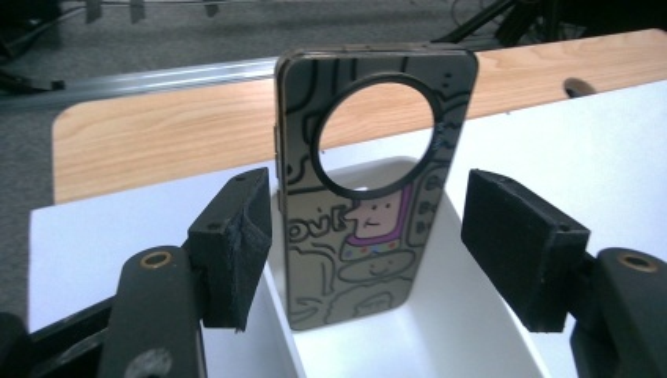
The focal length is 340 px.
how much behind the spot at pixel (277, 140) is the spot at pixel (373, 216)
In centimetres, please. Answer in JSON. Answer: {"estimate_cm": 3.3}
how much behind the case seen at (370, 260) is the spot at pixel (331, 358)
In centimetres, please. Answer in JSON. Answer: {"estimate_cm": 2.9}
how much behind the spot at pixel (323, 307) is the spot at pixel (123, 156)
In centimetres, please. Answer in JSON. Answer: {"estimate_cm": 7.1}
